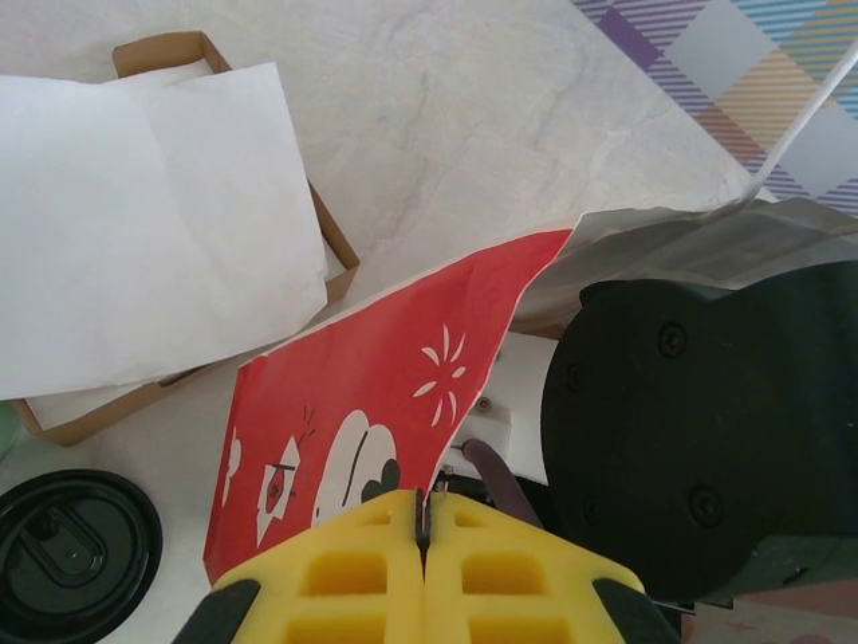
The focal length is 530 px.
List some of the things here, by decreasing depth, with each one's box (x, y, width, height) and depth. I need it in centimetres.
1. plaid cloth: [574, 0, 284, 215], 60.8 cm
2. brown cardboard box: [13, 31, 346, 414], 36.3 cm
3. white paper sheet: [0, 64, 326, 334], 32.5 cm
4. black plastic cup lid: [0, 470, 162, 174], 28.7 cm

